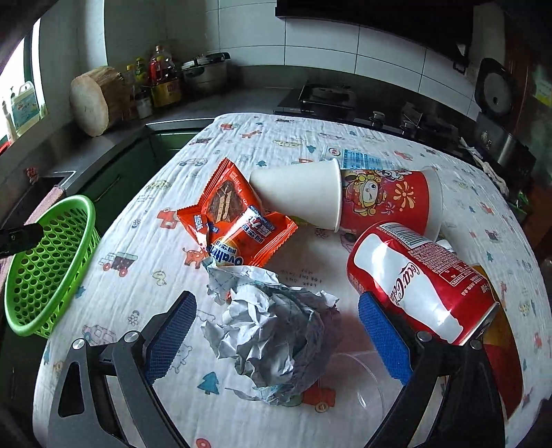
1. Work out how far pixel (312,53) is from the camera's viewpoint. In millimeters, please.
686mm, roughly.
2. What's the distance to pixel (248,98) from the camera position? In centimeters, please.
I'd estimate 66.6cm.
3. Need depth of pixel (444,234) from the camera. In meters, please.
Maybe 0.216m.
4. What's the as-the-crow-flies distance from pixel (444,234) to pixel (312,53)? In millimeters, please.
I get 944mm.
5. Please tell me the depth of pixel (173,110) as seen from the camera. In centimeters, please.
It's about 63.1cm away.
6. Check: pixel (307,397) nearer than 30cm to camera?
yep
